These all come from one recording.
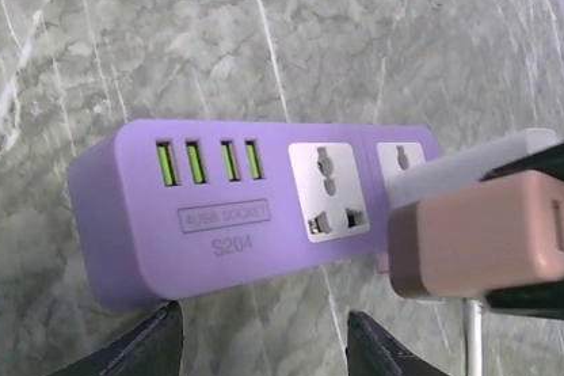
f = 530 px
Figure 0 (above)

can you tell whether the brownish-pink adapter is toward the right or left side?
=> Right.
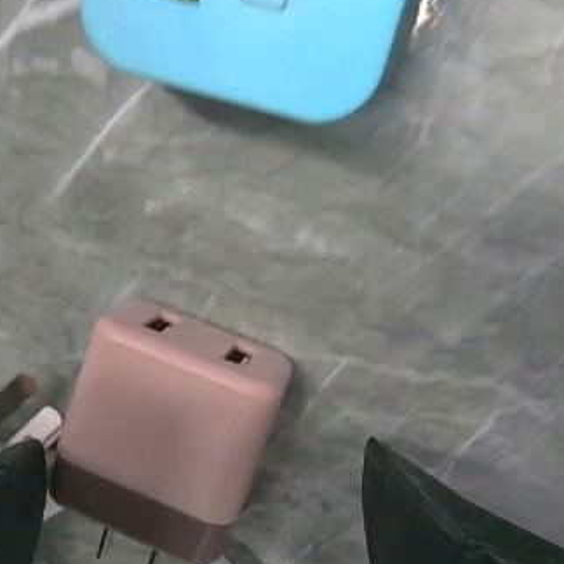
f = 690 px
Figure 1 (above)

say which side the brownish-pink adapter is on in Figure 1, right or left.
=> Left.
